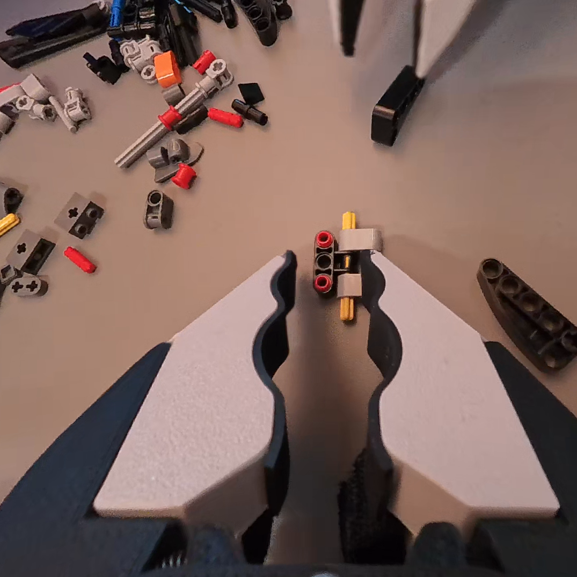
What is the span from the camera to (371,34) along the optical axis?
0.590 feet

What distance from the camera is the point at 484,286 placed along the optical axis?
135 millimetres

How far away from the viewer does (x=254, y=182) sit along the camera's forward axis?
177 mm

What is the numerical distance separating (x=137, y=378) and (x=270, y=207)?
0.329ft

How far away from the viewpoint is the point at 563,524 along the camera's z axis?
0.06 metres

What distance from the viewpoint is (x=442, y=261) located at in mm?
147

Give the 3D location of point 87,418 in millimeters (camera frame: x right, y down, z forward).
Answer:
(-35, 23, 80)

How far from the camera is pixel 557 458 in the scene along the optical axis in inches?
2.54

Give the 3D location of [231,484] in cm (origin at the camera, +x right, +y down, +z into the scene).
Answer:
(-0.8, 3.0, 6.6)

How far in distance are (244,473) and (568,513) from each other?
4.8 cm

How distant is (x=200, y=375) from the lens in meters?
0.09

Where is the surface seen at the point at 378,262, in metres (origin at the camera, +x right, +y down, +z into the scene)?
(0.026, -0.007, 0.121)

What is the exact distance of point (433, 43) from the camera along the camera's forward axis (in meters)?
0.14

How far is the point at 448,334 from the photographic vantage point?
0.306 feet
